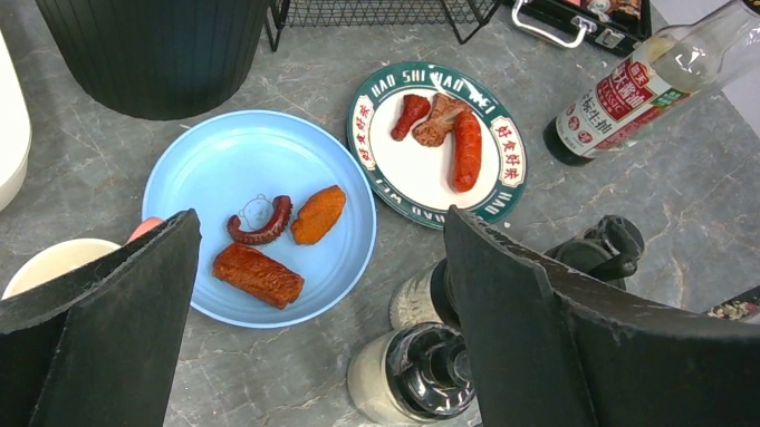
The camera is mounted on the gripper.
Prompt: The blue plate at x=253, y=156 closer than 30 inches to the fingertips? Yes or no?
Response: yes

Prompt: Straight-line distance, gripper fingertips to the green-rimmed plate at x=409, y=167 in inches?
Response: 14.0 inches

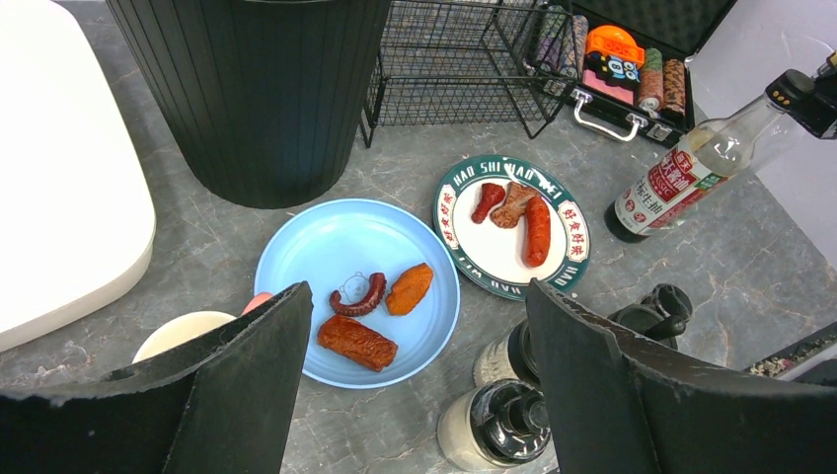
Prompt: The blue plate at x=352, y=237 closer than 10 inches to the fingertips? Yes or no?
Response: no

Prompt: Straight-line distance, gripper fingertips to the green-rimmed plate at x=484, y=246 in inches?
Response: 14.1 inches

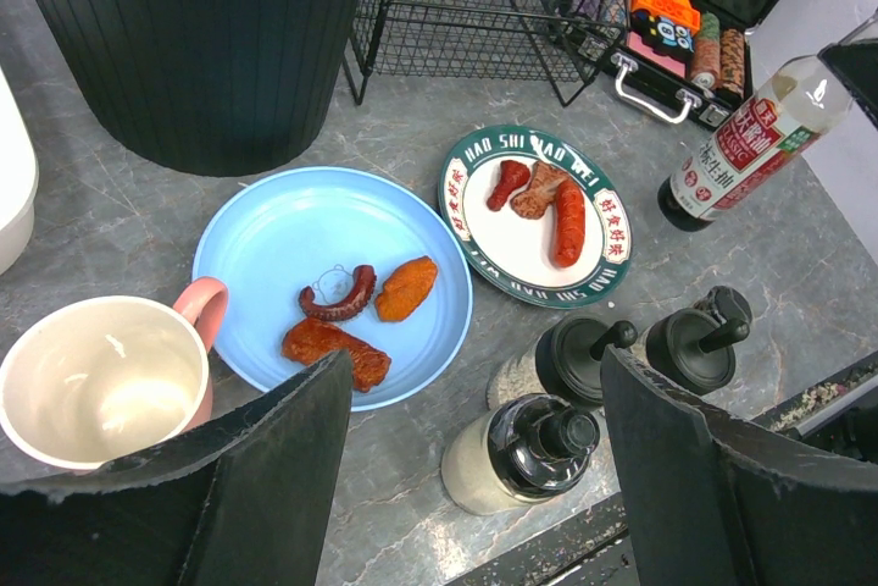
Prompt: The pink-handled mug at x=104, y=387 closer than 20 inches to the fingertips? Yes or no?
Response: yes

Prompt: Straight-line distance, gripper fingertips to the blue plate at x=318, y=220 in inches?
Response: 12.3 inches

